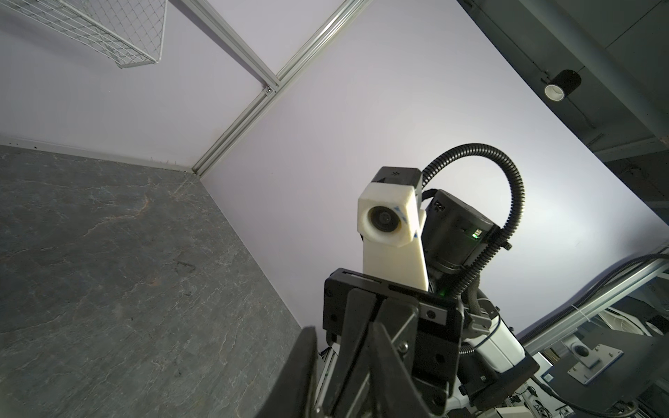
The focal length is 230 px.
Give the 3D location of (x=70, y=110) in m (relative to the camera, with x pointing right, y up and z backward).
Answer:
(-0.522, 0.172, -0.455)

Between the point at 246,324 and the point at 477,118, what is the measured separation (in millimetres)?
804

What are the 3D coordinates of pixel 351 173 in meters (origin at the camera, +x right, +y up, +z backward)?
(0.039, 0.094, -0.742)

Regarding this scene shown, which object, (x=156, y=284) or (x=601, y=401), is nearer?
(x=156, y=284)

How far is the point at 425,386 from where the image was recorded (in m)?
0.15

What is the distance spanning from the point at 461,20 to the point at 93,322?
1030 mm

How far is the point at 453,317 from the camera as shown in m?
0.15

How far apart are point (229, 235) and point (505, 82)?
0.91m

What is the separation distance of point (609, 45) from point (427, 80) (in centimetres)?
213.6

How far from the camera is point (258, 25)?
22.49 inches

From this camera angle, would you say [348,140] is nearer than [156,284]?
No

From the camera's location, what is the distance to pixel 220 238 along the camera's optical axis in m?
0.68

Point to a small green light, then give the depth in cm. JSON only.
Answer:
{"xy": [475, 236], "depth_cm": 20.5}

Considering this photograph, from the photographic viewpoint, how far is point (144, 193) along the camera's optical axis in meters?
0.56

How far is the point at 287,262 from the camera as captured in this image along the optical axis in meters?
0.78

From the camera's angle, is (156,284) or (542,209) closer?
(156,284)

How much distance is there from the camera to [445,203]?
21.7 cm

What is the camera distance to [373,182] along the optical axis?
149 millimetres
